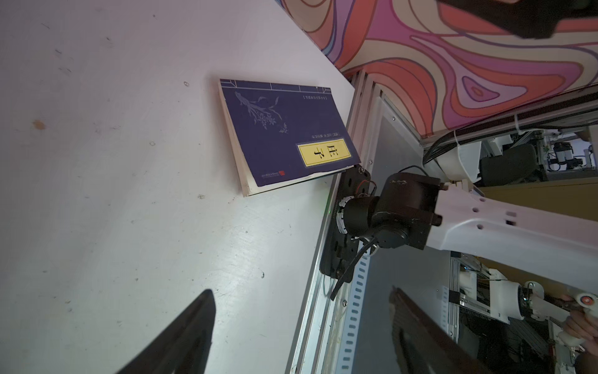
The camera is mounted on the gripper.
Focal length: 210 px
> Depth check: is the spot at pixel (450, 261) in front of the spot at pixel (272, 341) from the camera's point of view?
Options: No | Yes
No
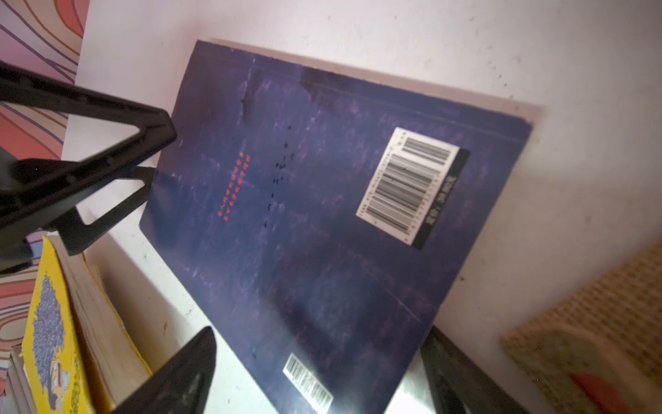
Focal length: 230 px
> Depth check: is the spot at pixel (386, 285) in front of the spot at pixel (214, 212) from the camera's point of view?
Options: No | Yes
Yes
